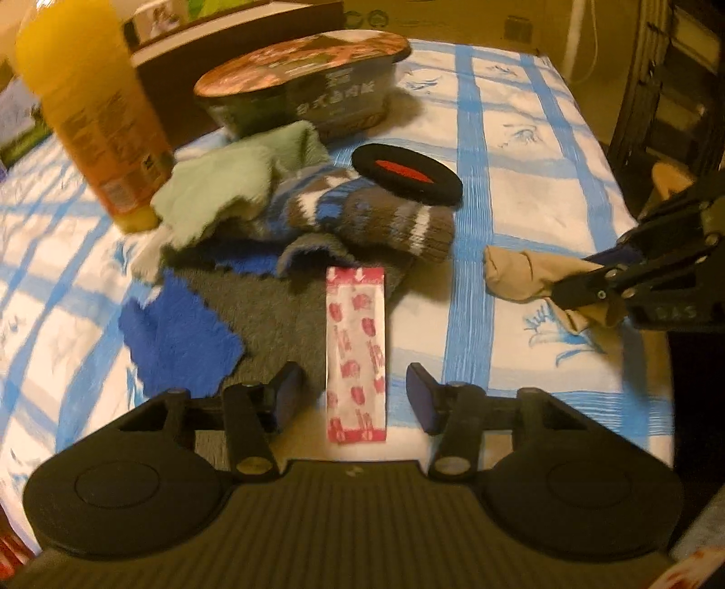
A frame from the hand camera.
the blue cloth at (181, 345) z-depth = 17.8 centimetres.
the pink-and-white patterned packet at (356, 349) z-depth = 16.3 centimetres.
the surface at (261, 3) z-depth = 42.1 centimetres.
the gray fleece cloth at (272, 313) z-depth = 18.7 centimetres.
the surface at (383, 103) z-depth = 30.1 centimetres.
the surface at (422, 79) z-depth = 38.6 centimetres.
